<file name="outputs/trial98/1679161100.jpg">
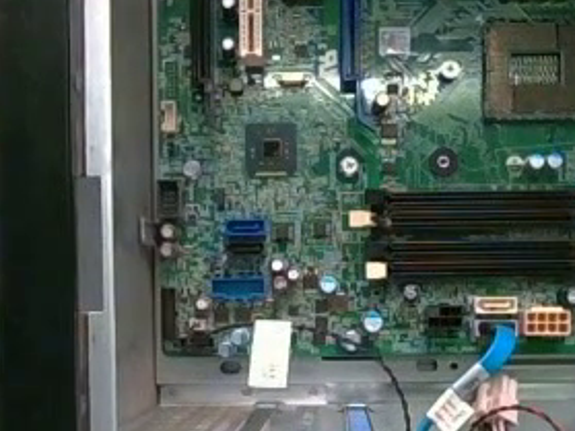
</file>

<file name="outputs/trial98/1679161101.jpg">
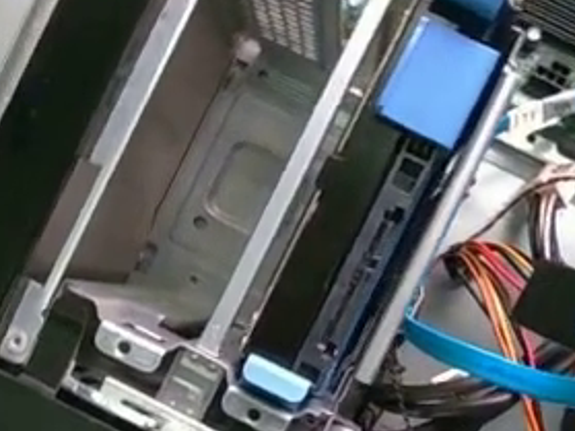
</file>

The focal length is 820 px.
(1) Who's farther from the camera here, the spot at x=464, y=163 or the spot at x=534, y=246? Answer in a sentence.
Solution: When the spot at x=464, y=163 and the spot at x=534, y=246 are compared by camera distance, the farther is the spot at x=534, y=246.
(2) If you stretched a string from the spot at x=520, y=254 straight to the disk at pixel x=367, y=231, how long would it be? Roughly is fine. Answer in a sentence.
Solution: The distance of the spot at x=520, y=254 from the disk at pixel x=367, y=231 is about 10 cm.
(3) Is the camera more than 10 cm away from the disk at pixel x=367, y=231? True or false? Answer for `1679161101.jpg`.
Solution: True
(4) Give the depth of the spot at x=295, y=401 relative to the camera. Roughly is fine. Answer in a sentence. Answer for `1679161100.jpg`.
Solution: By my estimate, the spot at x=295, y=401 is 34 cm from the camera.
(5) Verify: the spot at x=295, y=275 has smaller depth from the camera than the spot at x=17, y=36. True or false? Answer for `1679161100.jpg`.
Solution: False
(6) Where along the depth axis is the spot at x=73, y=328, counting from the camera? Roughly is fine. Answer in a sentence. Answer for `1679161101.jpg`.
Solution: From the lens, the spot at x=73, y=328 is about 19 cm away.
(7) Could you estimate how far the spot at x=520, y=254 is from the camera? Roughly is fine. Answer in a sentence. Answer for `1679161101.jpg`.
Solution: The camera depth at the spot at x=520, y=254 is 29 cm.
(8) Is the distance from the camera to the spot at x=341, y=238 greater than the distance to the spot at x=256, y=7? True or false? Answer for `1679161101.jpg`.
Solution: False
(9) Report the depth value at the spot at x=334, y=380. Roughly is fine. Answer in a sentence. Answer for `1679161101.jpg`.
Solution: The photo places the spot at x=334, y=380 at a depth of 21 cm.
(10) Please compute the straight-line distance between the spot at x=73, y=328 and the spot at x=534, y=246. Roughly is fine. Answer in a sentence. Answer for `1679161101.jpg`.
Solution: The segment joining the spot at x=73, y=328 and the spot at x=534, y=246 has a length of 20 cm.
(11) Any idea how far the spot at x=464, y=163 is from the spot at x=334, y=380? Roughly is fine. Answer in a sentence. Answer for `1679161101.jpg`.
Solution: In the real scene, the spot at x=464, y=163 and the spot at x=334, y=380 are separated by 6 cm, point to point.
